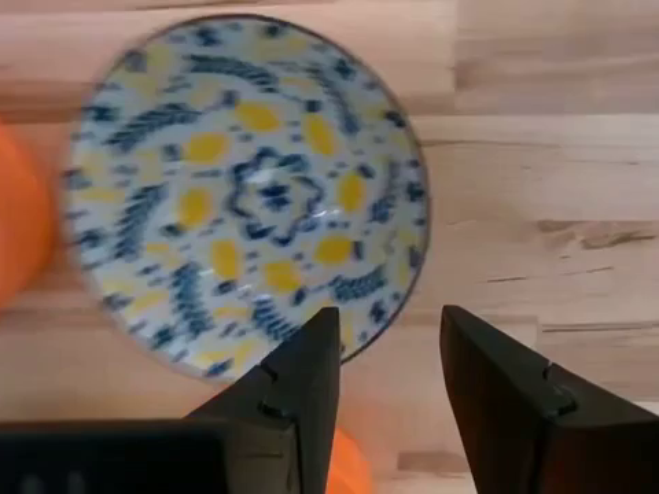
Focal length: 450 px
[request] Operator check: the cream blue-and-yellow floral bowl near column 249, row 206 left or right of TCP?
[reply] left
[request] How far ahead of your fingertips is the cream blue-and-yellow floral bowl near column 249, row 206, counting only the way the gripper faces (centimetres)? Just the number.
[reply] 8.3
